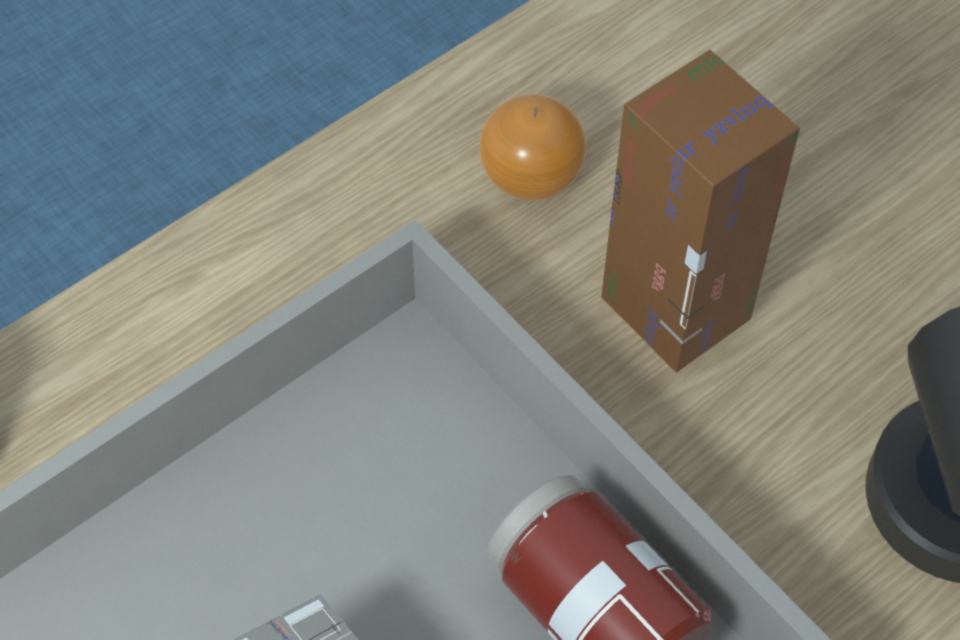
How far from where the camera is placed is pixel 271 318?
1.123 meters

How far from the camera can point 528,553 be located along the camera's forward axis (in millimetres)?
1036

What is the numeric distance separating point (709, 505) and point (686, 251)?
175mm

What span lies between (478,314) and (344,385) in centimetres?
11.2

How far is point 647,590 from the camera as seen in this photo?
1013 mm

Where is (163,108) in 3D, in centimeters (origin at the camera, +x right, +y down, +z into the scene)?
(-42.9, -28.6, 233.7)

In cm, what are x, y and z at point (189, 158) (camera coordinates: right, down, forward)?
(-38.6, -21.4, 229.1)

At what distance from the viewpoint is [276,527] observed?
3.681ft

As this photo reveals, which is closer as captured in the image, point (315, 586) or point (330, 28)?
point (315, 586)

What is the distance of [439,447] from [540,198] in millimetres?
206

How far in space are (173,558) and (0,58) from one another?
1450mm

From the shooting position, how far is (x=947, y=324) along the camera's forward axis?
1032 millimetres

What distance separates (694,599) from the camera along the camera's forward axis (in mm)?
1024

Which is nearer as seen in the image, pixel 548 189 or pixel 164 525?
pixel 164 525

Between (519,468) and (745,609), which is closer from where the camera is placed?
(745,609)

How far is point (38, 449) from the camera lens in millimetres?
1155

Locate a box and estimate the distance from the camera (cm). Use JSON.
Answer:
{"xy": [694, 207], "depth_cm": 104.1}

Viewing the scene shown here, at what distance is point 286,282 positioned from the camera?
122.9cm
